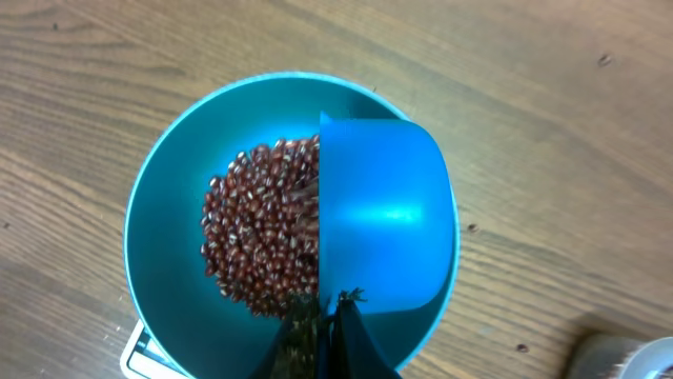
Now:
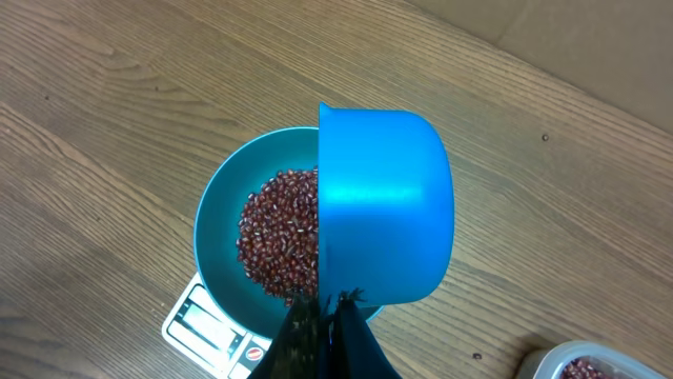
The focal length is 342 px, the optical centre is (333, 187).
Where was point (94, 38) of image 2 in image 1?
out of view
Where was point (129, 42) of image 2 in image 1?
out of view
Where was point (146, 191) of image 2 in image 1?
[69, 179]
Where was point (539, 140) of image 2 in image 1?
[597, 65]
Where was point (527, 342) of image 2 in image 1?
[582, 325]
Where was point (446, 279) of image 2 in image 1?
[481, 259]
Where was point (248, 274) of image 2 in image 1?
[224, 291]
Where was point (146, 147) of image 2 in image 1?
[58, 117]
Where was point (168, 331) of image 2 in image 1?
[129, 365]
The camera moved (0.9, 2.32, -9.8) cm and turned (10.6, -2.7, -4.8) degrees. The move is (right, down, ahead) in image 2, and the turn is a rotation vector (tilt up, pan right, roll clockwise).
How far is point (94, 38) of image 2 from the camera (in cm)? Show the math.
Match in image 1: out of view, so can't triangulate
Estimated depth ≈ 41.9 cm
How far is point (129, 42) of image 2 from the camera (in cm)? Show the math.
Match in image 1: out of view, so can't triangulate
Estimated depth ≈ 41.8 cm
